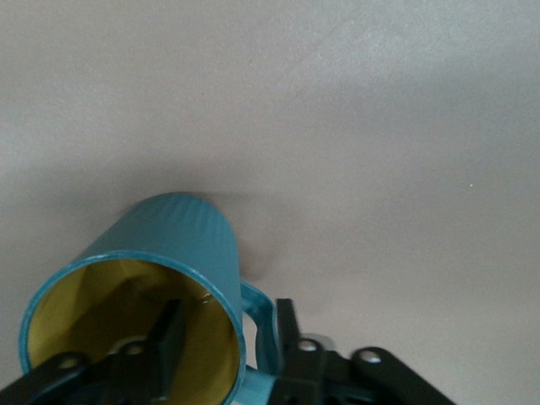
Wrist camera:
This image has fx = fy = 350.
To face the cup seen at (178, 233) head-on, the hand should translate 0.02 meters left and 0.04 meters up.
